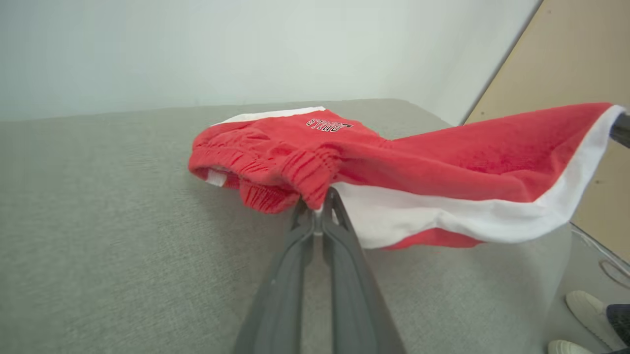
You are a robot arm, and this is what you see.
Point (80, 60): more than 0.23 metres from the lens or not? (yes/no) Yes
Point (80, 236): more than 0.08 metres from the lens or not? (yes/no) Yes
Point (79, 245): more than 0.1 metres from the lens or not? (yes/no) Yes
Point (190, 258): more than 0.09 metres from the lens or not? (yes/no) Yes
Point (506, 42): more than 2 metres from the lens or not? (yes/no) No
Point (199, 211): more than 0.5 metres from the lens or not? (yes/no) No
